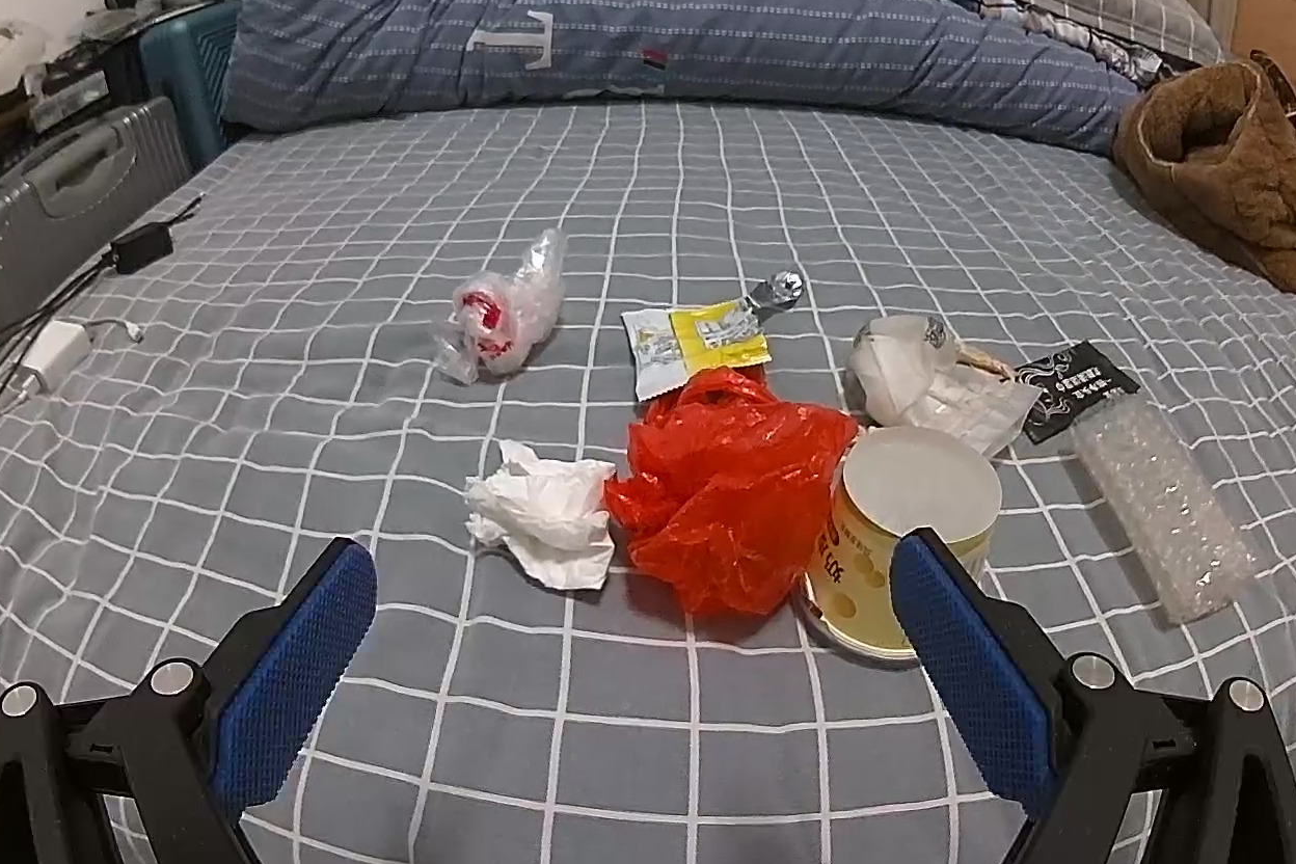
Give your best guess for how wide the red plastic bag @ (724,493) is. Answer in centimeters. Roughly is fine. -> Somewhere near 8 cm.
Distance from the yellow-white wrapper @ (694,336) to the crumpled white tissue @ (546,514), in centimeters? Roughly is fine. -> Around 16 cm, point to point.
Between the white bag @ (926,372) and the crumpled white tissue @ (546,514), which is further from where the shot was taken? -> Looks like the white bag.
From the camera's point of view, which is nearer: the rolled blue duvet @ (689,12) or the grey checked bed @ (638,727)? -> The grey checked bed is closer.
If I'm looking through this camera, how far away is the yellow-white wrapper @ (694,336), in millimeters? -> 372 mm.
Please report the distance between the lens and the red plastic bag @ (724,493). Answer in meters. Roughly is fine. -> Estimated at 0.23 m.
